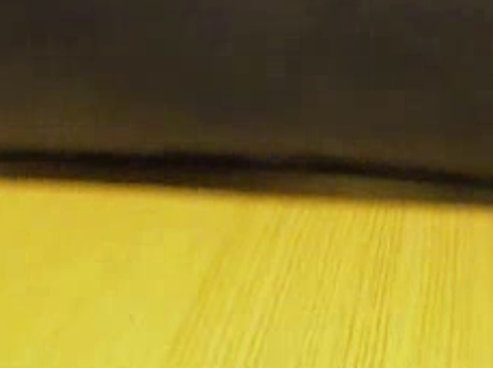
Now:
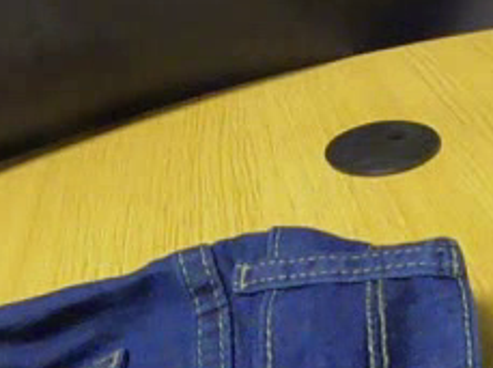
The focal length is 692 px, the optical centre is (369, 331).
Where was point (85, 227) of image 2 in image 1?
out of view
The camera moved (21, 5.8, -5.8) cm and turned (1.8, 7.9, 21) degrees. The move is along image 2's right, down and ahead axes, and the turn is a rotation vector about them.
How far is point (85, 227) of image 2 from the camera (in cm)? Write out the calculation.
Same point in image 1: out of view, so can't triangulate
Depth ≈ 32.4 cm
